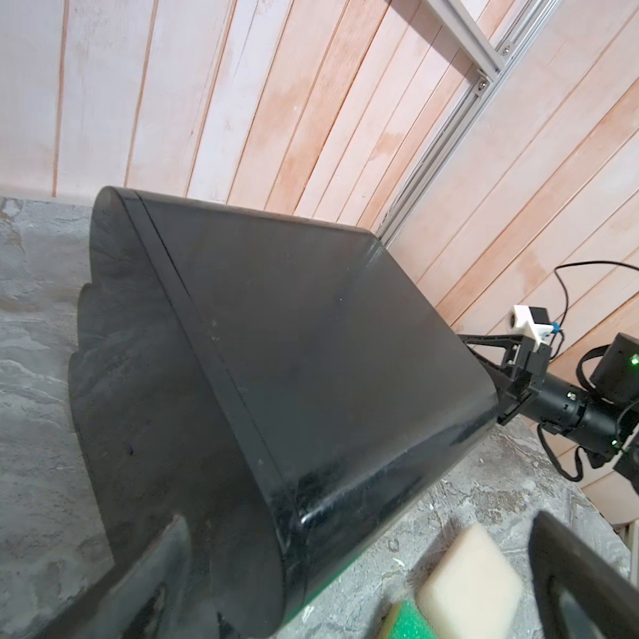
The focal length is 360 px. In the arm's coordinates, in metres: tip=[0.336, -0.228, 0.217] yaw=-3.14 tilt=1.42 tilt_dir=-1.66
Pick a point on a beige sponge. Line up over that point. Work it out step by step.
Beige sponge: pixel (467, 600)
Spot straight below the gripper: (306, 574)
Offset right in the picture ~ 0.220 m
Offset up in the picture ~ 0.070 m, ignoring height (the point only appears below the landing spot because of the viewpoint)
Picture right, in the arm's axes = (cos(yaw), sin(yaw)) = (cos(-3.14), sin(-3.14)) = (-1.000, -0.002)
Picture up, in the arm's axes = (-sin(yaw), cos(yaw)) = (0.002, -1.000)
Move = offset right * picture right + offset up * picture up = 0.220 * (-1.000, -0.002) + 0.070 * (0.002, -1.000) = (-0.220, -0.070) m
Goal = tip + move = (0.336, -0.228) + (-0.220, -0.070) = (0.116, -0.298) m
Length of the move = sqrt((-0.220)**2 + (-0.070)**2) = 0.231 m
Lined up to begin with (within 0.02 m)? 0.231 >= 0.02, so no
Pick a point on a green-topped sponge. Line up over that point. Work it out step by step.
Green-topped sponge: pixel (410, 617)
Spot straight below the gripper: (306, 574)
Offset right in the picture ~ 0.160 m
Offset up in the picture ~ 0.051 m, ignoring height (the point only appears below the landing spot because of the viewpoint)
Picture right, in the arm's axes = (cos(yaw), sin(yaw)) = (cos(-3.14), sin(-3.14)) = (-1.000, -0.002)
Picture up, in the arm's axes = (-sin(yaw), cos(yaw)) = (0.002, -1.000)
Move = offset right * picture right + offset up * picture up = 0.160 * (-1.000, -0.002) + 0.051 * (0.002, -1.000) = (-0.160, -0.051) m
Goal = tip + move = (0.336, -0.228) + (-0.160, -0.051) = (0.176, -0.279) m
Length of the move = sqrt((-0.160)**2 + (-0.051)**2) = 0.168 m
Lined up to begin with (within 0.02 m)? 0.168 >= 0.02, so no
